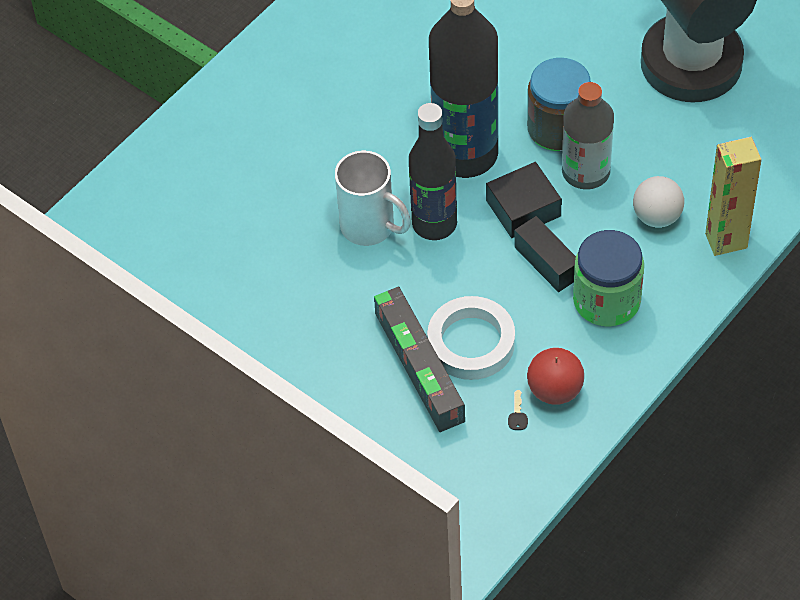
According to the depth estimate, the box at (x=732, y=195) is 2.80 metres from the camera.
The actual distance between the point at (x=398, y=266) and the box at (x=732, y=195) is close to 0.44 metres.
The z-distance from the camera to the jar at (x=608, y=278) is 2.77 metres.
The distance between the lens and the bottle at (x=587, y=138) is 2.88 metres.
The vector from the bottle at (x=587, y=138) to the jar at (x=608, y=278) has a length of 0.21 metres.
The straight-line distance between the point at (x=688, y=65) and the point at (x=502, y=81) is 0.26 metres.
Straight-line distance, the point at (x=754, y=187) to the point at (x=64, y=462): 1.04 metres.
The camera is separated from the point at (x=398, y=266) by 2.92 metres.
